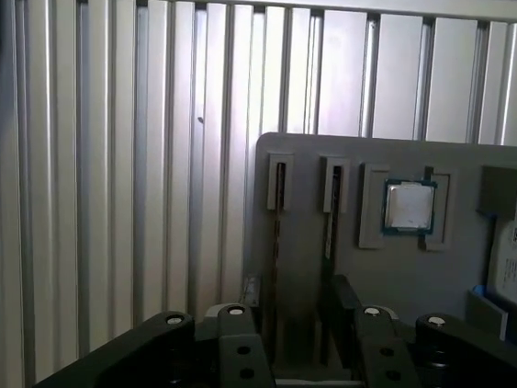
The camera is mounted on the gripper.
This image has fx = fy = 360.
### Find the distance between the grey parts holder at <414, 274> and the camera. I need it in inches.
It's about 10.3 inches away.

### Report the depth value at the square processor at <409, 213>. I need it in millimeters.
Approximately 246 millimeters.

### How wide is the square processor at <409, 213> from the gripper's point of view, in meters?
0.033 meters wide.

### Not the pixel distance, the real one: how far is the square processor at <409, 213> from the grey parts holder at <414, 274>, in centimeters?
My estimate is 5.0 centimeters.

